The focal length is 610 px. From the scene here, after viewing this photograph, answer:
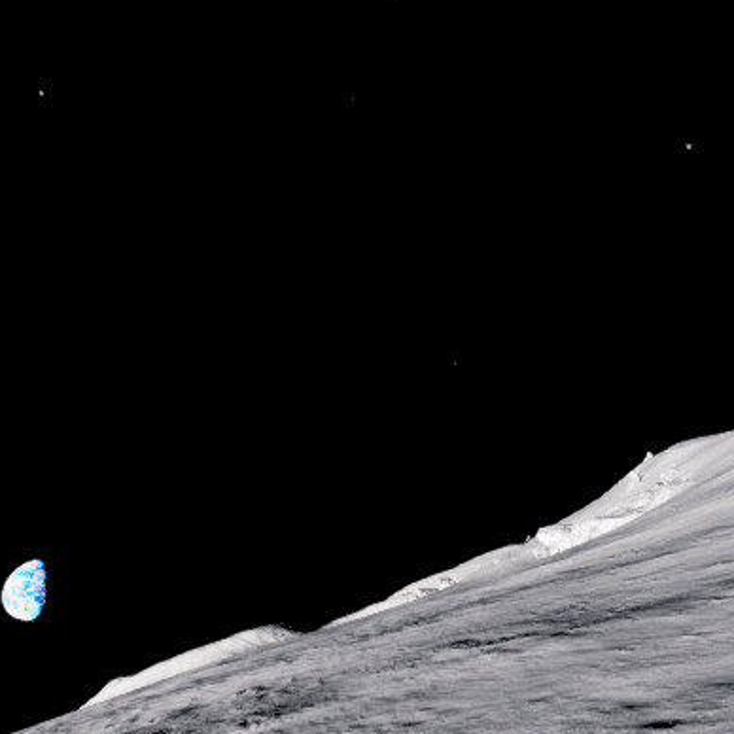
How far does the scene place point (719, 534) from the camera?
101 feet

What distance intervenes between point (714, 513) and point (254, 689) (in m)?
33.8

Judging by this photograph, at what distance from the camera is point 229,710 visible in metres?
21.2

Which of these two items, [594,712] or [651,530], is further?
[651,530]

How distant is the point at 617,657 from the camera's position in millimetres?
12544

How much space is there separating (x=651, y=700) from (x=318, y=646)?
33542mm

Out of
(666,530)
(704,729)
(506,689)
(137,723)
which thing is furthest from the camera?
(666,530)

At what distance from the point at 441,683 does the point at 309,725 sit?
3.58 metres

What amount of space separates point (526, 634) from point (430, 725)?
867cm

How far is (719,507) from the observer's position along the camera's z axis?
140 ft

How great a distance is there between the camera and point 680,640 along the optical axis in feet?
41.3

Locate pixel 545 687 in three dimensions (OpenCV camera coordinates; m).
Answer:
(3.77, 6.79, 11.65)

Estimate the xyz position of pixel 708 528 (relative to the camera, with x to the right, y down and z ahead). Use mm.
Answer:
(20696, 9949, 34385)

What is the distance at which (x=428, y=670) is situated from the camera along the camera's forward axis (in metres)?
17.2

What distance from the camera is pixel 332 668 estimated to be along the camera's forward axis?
2419 centimetres

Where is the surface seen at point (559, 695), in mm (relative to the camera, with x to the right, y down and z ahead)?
(3783, 6496, 10861)

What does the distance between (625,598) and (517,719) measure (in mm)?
12417

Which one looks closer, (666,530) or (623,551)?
(623,551)

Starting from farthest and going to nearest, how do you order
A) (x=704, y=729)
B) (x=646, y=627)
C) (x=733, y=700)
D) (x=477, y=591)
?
(x=477, y=591) → (x=646, y=627) → (x=733, y=700) → (x=704, y=729)

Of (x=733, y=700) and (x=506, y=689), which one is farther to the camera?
(x=506, y=689)

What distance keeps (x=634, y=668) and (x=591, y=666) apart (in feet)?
4.23

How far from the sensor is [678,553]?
93.8ft

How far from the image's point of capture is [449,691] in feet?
45.0
